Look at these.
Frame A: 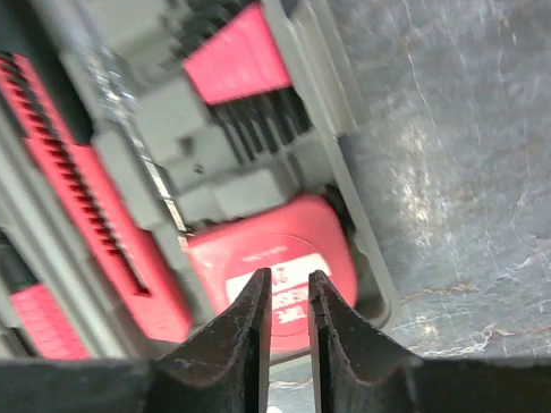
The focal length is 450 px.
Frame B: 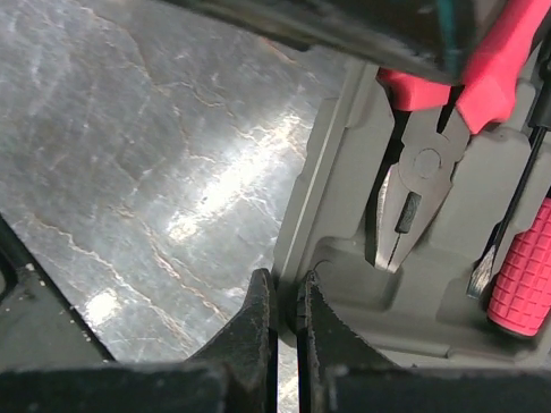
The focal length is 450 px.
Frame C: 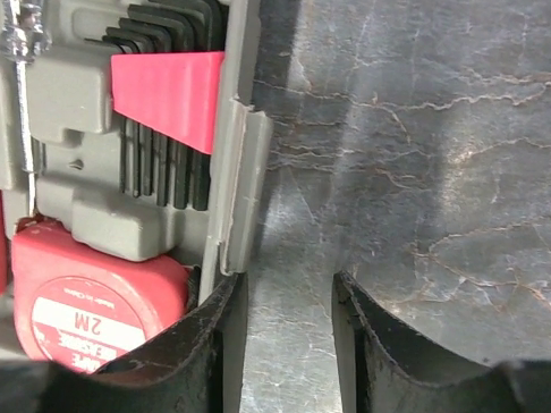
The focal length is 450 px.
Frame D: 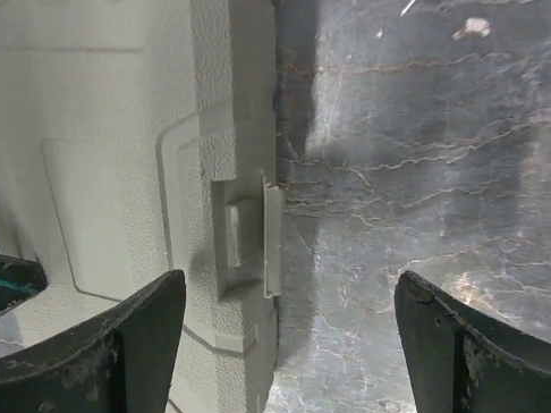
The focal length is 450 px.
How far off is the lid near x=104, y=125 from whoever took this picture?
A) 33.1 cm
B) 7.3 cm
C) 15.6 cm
C) 15.6 cm
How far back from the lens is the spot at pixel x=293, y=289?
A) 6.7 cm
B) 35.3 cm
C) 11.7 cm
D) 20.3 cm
D) 20.3 cm
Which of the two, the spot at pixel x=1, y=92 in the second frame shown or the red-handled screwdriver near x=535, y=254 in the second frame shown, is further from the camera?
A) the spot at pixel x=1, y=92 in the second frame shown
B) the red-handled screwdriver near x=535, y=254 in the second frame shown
A) the spot at pixel x=1, y=92 in the second frame shown
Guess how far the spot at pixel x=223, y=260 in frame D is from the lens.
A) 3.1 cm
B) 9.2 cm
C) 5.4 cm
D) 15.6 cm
D) 15.6 cm
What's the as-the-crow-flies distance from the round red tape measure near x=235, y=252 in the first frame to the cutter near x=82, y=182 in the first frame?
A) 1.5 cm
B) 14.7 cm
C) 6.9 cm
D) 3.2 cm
C) 6.9 cm
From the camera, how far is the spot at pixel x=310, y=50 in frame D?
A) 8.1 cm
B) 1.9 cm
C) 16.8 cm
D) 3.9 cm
C) 16.8 cm
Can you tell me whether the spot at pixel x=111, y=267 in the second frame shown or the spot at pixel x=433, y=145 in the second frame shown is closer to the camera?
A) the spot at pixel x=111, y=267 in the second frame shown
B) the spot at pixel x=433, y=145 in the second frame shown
B) the spot at pixel x=433, y=145 in the second frame shown
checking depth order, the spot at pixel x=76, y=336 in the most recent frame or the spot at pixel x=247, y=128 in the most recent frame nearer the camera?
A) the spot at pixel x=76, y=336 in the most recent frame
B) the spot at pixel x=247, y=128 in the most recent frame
A) the spot at pixel x=76, y=336 in the most recent frame
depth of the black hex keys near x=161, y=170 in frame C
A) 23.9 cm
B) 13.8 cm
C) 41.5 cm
B) 13.8 cm
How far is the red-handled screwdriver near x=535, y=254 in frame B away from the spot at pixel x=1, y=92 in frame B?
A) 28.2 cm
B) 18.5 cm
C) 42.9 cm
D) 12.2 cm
A) 28.2 cm
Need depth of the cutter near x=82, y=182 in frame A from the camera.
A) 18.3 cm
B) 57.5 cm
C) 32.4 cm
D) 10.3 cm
A) 18.3 cm
